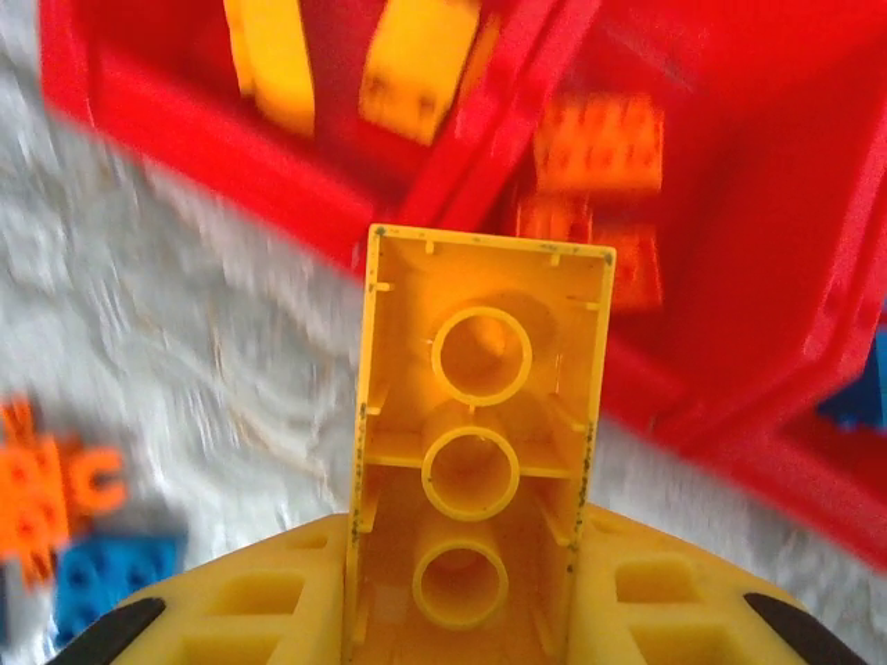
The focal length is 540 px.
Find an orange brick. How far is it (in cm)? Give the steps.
Position in the image: (599, 144)
Endpoints: (598, 96), (598, 193)
Apparent size = 193 − 96 = 97 px
Real size ≈ 3.5 cm
Depth = focal length × real size ÷ apparent size = 540 × 3.5 ÷ 97 = 19.5 cm
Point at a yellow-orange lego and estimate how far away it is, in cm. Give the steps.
Position in the image: (420, 47)
Endpoints: (371, 47), (459, 76)
Apparent size = √((459 − 371)² + (76 − 47)²) = 93 px
Real size ≈ 3.2 cm
Depth = focal length × real size ÷ apparent size = 540 × 3.2 ÷ 93 = 18.6 cm
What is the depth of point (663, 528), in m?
0.230
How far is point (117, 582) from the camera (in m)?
0.163
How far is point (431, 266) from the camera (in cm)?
7.8
